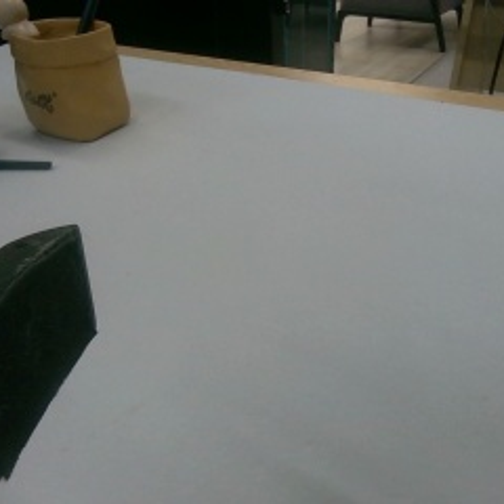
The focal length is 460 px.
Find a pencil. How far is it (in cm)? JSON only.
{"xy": [28, 164], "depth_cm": 32.6}
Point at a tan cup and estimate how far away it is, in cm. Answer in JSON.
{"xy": [70, 85], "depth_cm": 33.5}
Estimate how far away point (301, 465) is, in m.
0.149
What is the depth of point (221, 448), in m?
0.155
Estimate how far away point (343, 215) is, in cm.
26.7
